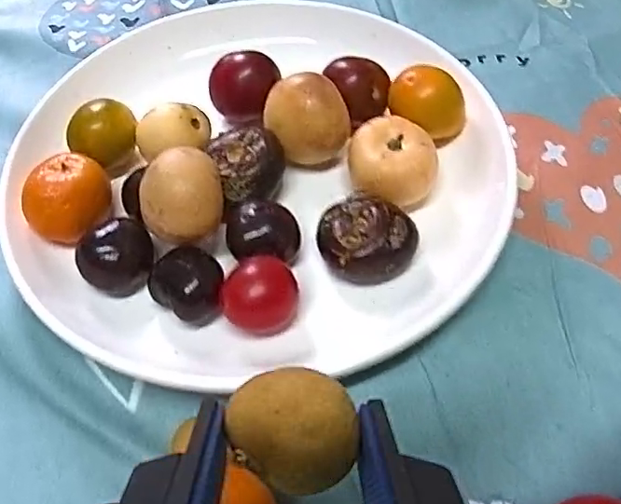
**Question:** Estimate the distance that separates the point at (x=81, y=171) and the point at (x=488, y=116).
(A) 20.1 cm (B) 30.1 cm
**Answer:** (A) 20.1 cm

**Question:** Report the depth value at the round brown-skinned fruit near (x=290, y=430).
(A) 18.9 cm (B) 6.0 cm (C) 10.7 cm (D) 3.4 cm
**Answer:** (C) 10.7 cm

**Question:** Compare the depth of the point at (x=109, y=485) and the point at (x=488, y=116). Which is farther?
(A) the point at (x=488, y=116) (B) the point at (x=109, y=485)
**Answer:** (A) the point at (x=488, y=116)

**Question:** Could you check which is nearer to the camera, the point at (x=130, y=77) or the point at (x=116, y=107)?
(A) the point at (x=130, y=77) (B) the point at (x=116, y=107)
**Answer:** (B) the point at (x=116, y=107)

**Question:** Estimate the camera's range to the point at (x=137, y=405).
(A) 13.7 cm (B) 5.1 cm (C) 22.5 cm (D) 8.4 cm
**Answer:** (C) 22.5 cm

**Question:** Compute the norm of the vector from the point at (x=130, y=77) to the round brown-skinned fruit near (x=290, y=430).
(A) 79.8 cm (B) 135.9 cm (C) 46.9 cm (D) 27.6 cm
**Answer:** (D) 27.6 cm

